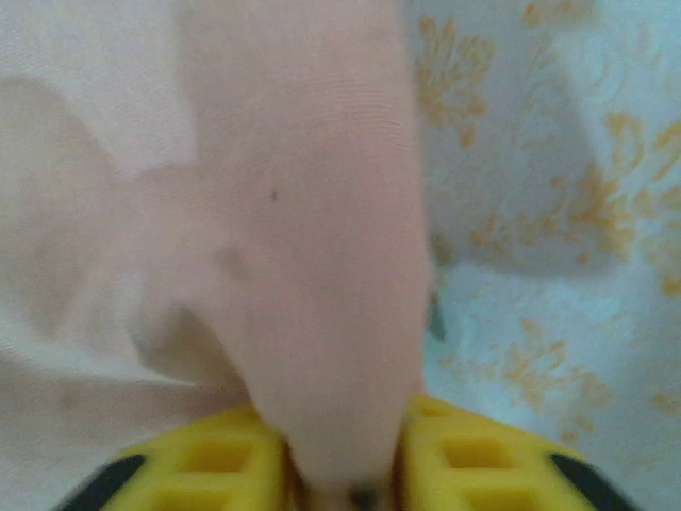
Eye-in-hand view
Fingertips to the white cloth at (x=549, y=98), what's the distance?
It's 0.120 meters.

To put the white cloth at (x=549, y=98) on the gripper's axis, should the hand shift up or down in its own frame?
Move up.

